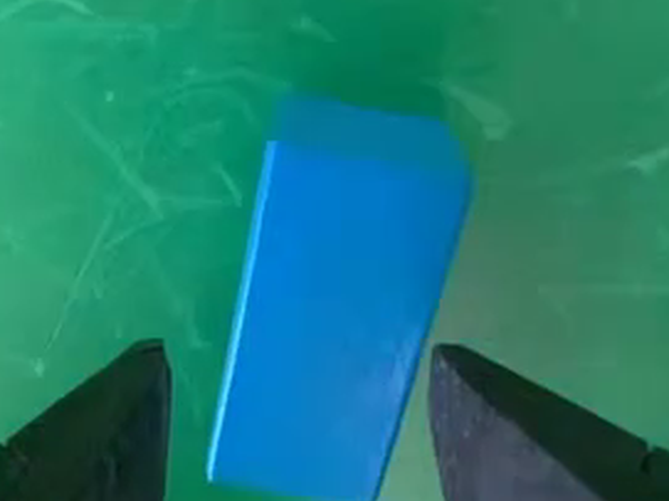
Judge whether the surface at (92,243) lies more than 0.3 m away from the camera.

nope

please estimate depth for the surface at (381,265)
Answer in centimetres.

11.3 cm

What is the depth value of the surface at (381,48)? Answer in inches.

5.2 in

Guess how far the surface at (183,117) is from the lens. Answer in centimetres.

13.5 cm

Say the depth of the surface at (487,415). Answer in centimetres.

8.8 cm

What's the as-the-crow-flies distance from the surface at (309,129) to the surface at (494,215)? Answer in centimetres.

4.4 cm

